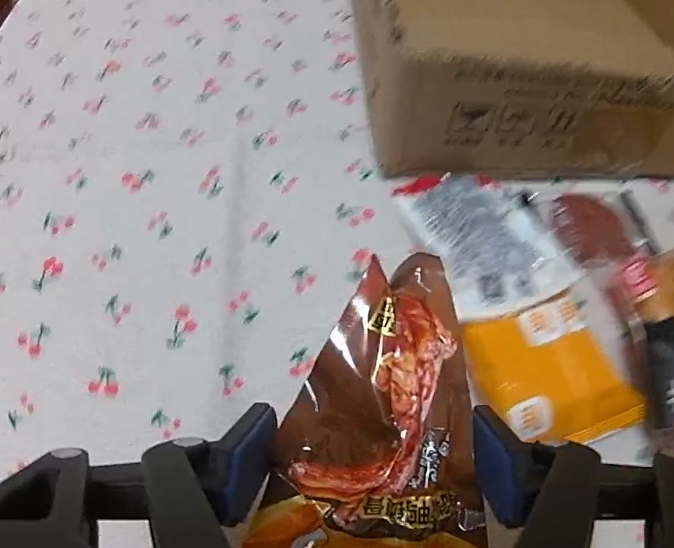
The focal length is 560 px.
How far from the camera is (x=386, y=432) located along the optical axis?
13.5cm

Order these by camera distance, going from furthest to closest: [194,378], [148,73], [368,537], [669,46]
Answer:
[669,46], [148,73], [194,378], [368,537]

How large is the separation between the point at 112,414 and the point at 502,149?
0.709 ft

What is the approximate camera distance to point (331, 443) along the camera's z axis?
135mm

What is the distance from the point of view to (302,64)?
1.073ft

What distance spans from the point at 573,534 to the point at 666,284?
205 mm

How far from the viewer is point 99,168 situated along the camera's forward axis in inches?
10.73

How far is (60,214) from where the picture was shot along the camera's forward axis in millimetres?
256

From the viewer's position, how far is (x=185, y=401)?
21.0cm

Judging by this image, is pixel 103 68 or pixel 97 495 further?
pixel 103 68

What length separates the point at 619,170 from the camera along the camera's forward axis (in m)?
0.283

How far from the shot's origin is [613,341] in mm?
236

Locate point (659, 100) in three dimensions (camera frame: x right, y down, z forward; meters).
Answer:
(0.160, -0.089, 0.237)

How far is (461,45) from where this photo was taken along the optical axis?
1.082 ft

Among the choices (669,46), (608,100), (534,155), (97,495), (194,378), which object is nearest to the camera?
(97,495)

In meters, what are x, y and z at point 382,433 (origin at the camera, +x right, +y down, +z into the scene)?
(0.011, 0.040, 0.135)

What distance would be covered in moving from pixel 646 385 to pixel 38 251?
282mm

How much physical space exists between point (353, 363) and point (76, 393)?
0.130 meters

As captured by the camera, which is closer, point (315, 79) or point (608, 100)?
point (608, 100)

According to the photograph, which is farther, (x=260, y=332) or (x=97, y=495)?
(x=260, y=332)

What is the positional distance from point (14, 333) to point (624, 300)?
0.904 ft

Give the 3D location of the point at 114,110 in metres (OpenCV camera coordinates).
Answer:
(-0.130, -0.094, 0.297)

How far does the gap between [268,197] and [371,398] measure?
151 mm
